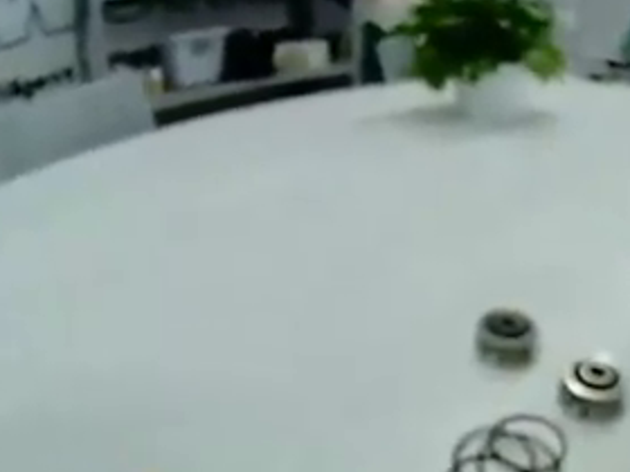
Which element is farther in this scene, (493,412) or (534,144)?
(534,144)

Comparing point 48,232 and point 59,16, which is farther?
point 59,16

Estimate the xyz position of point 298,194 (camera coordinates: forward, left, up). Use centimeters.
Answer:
(60.2, 2.2, 5.2)

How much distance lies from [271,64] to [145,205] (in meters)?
2.039

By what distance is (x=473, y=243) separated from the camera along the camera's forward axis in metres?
0.439

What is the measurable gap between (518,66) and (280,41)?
7.769ft

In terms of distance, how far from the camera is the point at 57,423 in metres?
0.277

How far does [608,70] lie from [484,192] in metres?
1.738

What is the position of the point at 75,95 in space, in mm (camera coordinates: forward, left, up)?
(1145, 667, 374)

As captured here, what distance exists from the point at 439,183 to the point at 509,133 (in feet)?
1.041

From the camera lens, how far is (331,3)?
2947 mm

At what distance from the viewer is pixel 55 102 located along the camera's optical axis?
1.123 m

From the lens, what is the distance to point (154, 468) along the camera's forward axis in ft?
0.792

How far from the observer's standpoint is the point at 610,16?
4014 millimetres

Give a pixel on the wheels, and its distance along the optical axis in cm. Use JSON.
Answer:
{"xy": [595, 383], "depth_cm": 22.7}

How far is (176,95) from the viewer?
2181mm

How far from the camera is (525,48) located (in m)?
0.799

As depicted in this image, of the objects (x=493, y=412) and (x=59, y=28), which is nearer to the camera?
(x=493, y=412)

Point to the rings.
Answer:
(505, 470)
